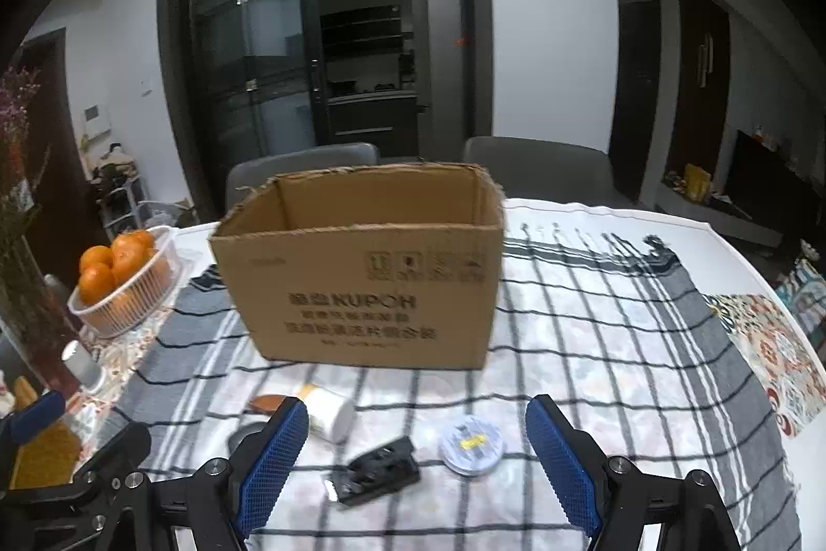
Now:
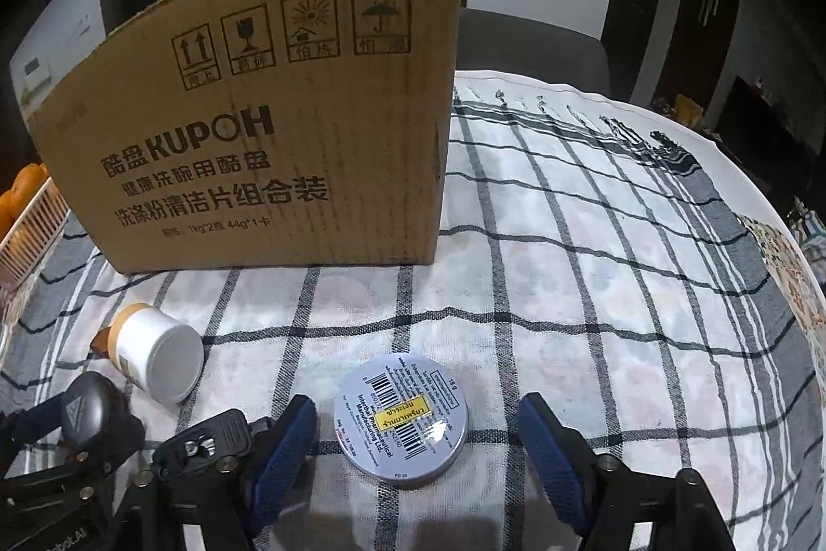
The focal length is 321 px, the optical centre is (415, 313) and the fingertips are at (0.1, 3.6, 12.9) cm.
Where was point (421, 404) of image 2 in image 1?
[483, 438]
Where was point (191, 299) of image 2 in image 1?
[334, 383]
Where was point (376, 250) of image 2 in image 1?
[454, 362]
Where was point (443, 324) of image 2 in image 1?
[490, 401]
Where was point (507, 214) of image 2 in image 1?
[526, 336]
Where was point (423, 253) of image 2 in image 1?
[479, 364]
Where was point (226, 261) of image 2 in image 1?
[360, 362]
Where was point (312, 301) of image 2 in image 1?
[418, 389]
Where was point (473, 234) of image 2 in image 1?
[506, 351]
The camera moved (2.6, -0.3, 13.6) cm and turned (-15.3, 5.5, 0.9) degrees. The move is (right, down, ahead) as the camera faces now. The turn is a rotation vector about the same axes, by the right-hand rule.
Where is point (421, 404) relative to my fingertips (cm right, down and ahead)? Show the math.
Same point in image 1: (483, 438)
Lens distortion: too large to triangulate
Estimated depth ≈ 11.1 cm
Right of the camera = (x - centre x) * depth / focal length = (421 - 415) * 11.1 / 321 = 0.2 cm
Down from the camera = (y - centre y) * depth / focal length = (404 - 313) * 11.1 / 321 = 3.1 cm
Offset = (right, down, depth) - fingertips = (0.2, 3.1, 11.1) - (0.1, 3.6, 12.9) = (0.1, -0.5, -1.8) cm
Would closing now pinch that exact spot? yes
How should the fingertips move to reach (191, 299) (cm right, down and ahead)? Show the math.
Same point in image 1: (334, 383)
Lens distortion: too large to triangulate
Estimated depth ≈ 15.4 cm
Right of the camera ≈ -13.1 cm
Down from the camera ≈ -0.8 cm
Offset = (right, down, depth) - fingertips = (-13.1, -0.8, 15.4) - (0.1, 3.6, 12.9) = (-13.2, -4.4, 2.5) cm
Would closing now pinch that exact spot? no
